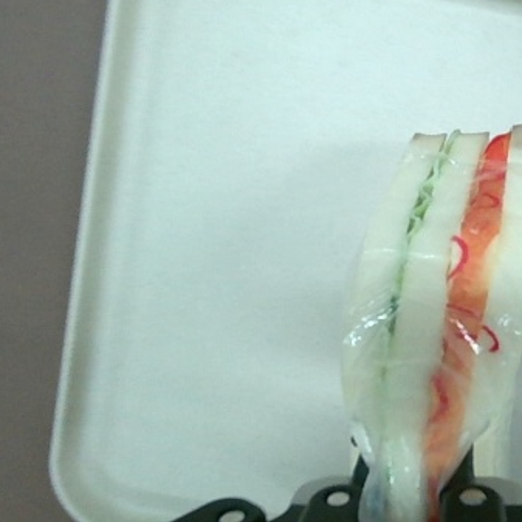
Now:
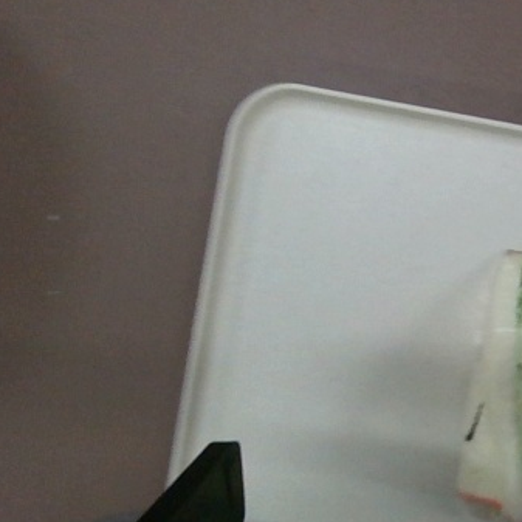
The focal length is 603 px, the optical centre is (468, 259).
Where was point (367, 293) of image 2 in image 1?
[306, 208]
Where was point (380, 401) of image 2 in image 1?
[323, 348]
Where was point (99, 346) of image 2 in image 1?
out of view
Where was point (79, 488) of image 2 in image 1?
out of view
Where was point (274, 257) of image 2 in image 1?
[183, 159]
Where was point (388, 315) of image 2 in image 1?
[333, 237]
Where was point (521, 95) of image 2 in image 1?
out of view
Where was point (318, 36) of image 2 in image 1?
out of view
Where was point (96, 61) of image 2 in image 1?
out of view
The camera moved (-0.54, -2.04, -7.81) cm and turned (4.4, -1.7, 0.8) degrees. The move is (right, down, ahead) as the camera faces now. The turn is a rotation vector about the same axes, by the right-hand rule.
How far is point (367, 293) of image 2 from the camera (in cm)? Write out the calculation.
Same point in image 1: (306, 208)
Lens distortion: small
Corrected for the turn = (306, 208) rotated by (-4.4, 1.7, -0.8) degrees = (325, 257)
Shift in x = 325 - 367 = -42 px
Pixels from centre = 325 - 468 = -143 px
Depth = (focal length * move right - pixels from centre * move ahead) / shift = (603 * (-0.54) - (-143) * (-7.81)) / (-42) = (-325.62 - 1116.83) / (-42) = -1442.45 / (-42) = 34.3 cm
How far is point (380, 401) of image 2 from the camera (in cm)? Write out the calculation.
Same point in image 1: (323, 348)
Lens distortion: small
Corrected for the turn = (323, 348) rotated by (-4.4, 1.7, -0.8) degrees = (341, 397)
Shift in x = 341 - 380 = -39 px
Pixels from centre = 341 - 468 = -127 px
Depth = (focal length * move right - pixels from centre * move ahead) / shift = (603 * (-0.54) - (-127) * (-7.81)) / (-39) = (-325.62 - 991.87) / (-39) = -1317.49 / (-39) = 33.8 cm
